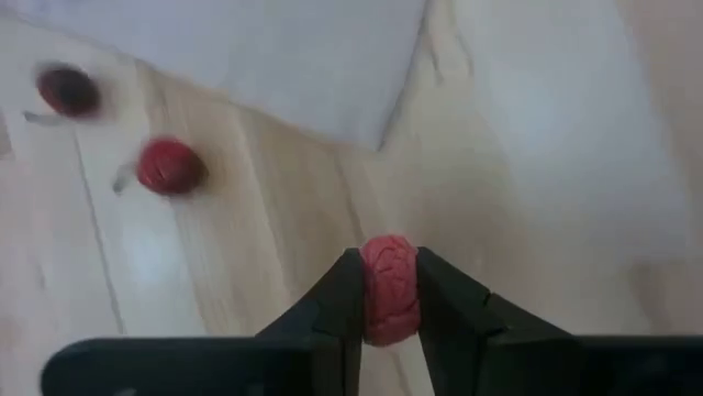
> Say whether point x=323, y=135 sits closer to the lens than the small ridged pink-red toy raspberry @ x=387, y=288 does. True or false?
false
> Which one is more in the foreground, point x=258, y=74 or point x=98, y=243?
point x=258, y=74
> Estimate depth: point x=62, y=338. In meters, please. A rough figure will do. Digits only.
0.18
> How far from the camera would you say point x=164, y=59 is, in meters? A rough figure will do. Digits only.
0.15
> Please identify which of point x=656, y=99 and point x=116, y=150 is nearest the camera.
point x=656, y=99
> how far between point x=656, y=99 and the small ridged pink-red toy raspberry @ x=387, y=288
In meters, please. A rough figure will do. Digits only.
0.10
